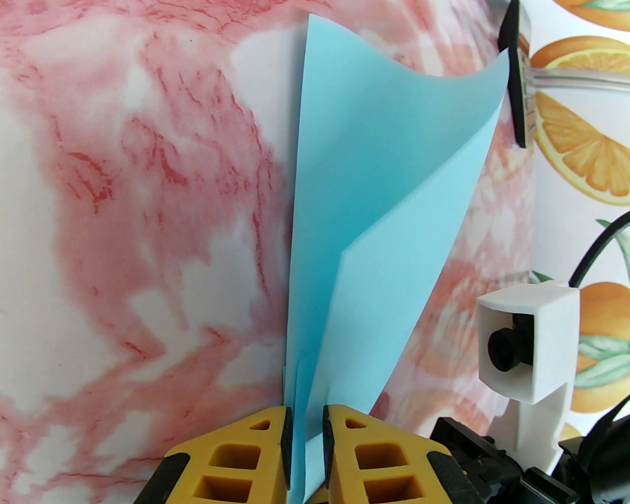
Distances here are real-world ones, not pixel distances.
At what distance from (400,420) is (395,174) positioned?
13.0 cm

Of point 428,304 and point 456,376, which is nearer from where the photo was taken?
point 428,304

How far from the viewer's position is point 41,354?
4.7 centimetres

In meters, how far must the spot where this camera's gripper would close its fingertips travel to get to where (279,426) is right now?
0.017

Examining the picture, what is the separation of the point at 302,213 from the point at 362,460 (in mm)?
67

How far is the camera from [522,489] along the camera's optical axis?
0.283 ft

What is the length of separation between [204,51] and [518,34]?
1.187 feet

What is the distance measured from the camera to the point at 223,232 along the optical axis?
75 mm

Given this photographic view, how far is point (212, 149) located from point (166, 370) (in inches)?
2.02

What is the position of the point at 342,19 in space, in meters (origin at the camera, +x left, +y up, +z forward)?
(-0.013, 0.081, 0.093)

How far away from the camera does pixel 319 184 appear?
91 millimetres

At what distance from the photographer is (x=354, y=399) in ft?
0.365

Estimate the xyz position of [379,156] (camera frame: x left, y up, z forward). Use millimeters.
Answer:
(-24, 31, 102)

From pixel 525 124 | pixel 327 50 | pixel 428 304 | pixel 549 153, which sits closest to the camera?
pixel 327 50

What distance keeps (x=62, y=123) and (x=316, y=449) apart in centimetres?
11.8

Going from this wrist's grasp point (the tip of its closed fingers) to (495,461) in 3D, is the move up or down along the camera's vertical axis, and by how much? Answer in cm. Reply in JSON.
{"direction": "down", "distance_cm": 4.5}

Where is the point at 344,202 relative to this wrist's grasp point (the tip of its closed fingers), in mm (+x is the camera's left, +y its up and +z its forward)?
(-17, 61, 5)

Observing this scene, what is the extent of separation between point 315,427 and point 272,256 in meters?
0.059

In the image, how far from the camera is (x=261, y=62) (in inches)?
2.95

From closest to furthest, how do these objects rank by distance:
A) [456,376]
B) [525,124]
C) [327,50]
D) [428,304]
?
[327,50] → [428,304] → [456,376] → [525,124]

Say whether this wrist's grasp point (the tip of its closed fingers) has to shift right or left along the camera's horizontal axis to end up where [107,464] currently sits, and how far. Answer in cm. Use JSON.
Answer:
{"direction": "left", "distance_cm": 4.3}

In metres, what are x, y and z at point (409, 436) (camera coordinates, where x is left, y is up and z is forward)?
(-0.025, -0.044, 0.068)

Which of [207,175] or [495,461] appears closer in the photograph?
[207,175]

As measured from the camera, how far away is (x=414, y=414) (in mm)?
171

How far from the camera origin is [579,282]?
10.8 centimetres

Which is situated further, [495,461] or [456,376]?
[456,376]

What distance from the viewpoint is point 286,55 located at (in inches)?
3.14
